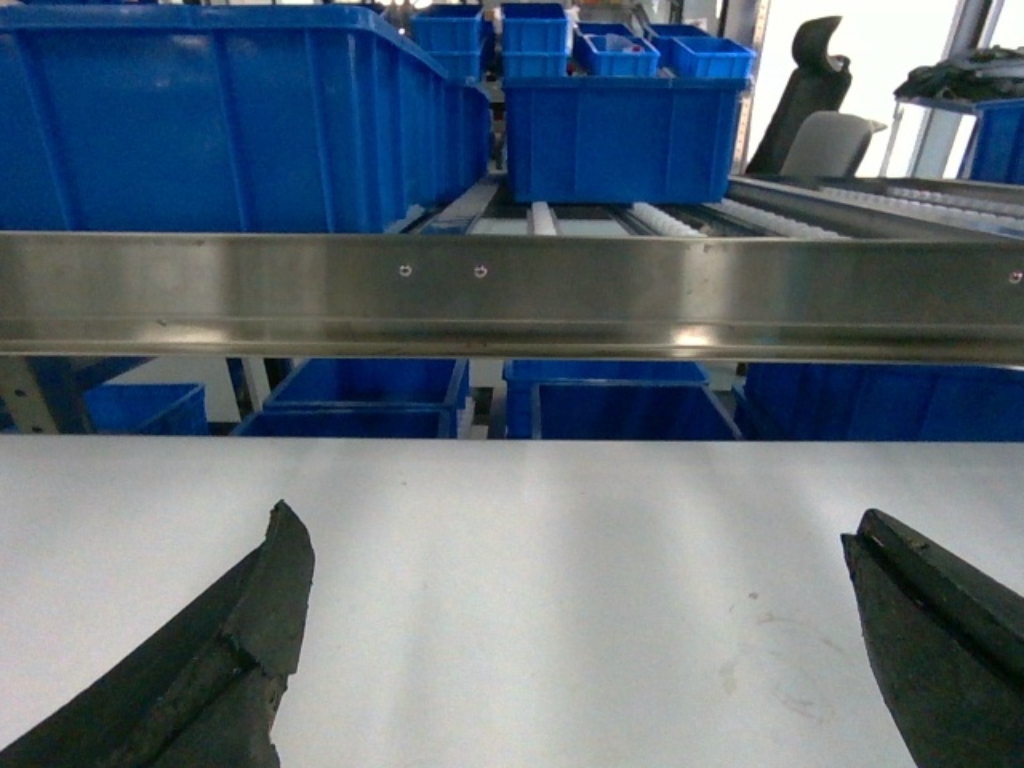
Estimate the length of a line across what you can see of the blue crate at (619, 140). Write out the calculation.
Physical span ~ 32.0 cm
Edge pixels: (508, 140), (735, 140)
Span in the image = 735 - 508 = 227 px
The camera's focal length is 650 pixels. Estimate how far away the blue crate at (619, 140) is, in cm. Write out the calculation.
Distance = focal length * physical span / span in the image = 650 * 32.0 / 227 = 91.6 cm
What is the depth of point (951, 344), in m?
0.545
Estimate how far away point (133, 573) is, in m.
0.448
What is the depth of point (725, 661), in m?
0.391
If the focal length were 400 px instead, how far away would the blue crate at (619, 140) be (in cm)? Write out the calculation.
Distance = focal length * physical span / span in the image = 400 * 32.0 / 227 = 56.4 cm
